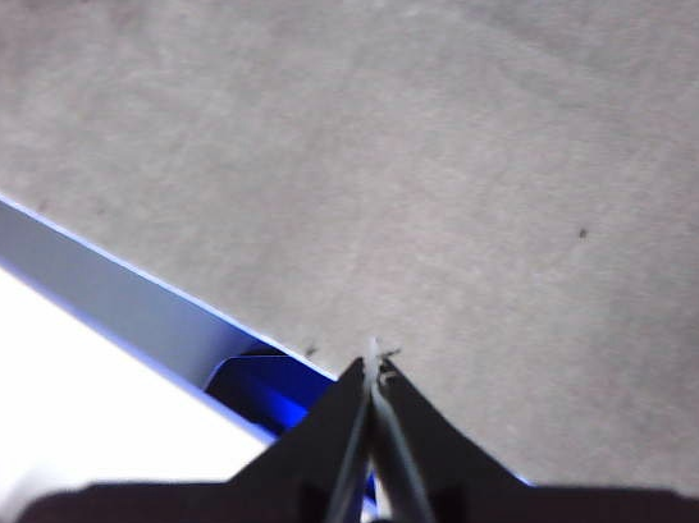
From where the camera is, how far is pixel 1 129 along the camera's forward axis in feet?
1.41

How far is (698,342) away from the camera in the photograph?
0.28 m

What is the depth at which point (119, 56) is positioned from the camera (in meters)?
0.42

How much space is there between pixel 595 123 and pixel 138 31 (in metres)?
0.31

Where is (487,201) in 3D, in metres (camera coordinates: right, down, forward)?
(0.078, -0.034, 0.324)

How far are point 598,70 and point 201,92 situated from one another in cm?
24.9

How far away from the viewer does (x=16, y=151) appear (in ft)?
1.38

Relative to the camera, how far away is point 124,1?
42.5 cm

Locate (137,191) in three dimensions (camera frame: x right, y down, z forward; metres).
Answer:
(-0.139, -0.046, 0.388)

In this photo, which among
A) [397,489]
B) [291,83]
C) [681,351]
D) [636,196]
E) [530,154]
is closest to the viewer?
[397,489]

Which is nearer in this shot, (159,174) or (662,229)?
(662,229)

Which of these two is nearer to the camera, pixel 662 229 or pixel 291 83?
pixel 662 229

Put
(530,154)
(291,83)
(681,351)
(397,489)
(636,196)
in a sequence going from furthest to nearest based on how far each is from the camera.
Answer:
1. (291,83)
2. (530,154)
3. (636,196)
4. (681,351)
5. (397,489)

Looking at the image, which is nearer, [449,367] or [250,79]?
[449,367]

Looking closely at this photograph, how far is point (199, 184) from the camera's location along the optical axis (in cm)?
37.7

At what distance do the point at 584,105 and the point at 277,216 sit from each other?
0.623ft

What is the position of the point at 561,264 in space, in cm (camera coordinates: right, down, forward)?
(11.4, 0.1, 30.6)

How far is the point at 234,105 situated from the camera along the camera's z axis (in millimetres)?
382

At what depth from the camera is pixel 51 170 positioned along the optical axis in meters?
0.41

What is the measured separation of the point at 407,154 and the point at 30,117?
0.28 metres

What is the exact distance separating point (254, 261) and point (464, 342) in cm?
13.6

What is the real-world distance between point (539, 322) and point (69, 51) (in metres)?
0.38

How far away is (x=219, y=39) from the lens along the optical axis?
396mm
